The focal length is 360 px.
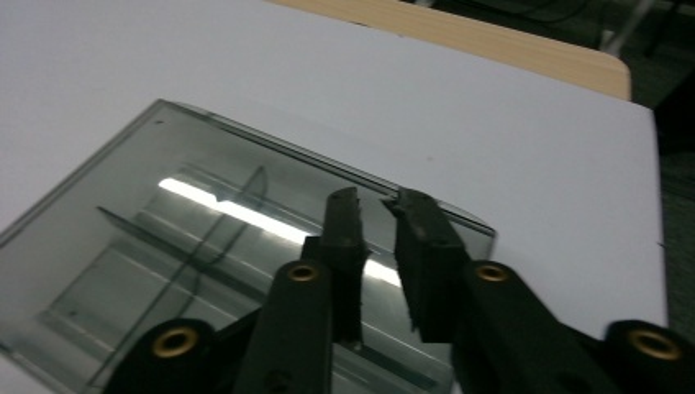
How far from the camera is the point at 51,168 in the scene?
0.742 ft

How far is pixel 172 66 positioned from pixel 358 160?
0.175 m

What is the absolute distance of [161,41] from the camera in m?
0.303

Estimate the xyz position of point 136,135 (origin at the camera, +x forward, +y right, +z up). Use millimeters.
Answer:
(243, -144, 42)

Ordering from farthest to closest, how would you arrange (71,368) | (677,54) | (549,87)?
(677,54), (549,87), (71,368)

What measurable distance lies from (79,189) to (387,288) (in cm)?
19.5

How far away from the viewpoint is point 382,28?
14.04 inches

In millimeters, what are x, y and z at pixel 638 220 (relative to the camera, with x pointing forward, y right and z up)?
(211, 174, -15)

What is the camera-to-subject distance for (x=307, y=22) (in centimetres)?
32.0

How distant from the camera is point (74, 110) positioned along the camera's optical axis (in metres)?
0.255

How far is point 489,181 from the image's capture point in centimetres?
22.5

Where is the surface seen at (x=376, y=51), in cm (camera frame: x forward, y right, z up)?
(29.7, 2.5, 12.1)

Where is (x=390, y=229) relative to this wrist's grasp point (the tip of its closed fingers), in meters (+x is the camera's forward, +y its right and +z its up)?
(0.092, 0.016, -0.012)

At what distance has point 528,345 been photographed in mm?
52

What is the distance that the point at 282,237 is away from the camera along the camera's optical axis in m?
0.202

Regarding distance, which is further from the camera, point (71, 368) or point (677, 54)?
point (677, 54)

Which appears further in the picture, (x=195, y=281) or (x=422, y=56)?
(x=422, y=56)

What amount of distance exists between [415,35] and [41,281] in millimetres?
348

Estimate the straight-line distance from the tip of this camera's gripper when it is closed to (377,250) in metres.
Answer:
0.089

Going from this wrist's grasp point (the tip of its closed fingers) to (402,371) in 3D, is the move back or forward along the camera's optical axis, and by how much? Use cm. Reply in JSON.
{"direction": "forward", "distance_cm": 5.2}

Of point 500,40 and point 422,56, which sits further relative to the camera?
point 500,40

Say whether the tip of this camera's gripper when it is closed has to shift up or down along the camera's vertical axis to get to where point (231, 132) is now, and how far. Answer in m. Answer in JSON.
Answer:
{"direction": "up", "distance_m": 0.051}

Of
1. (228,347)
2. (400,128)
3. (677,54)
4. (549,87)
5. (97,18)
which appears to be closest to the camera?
(228,347)

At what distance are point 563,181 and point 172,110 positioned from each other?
0.270 metres

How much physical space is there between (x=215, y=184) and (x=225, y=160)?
0.020 m

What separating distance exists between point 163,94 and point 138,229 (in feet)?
0.379

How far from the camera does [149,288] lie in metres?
0.184
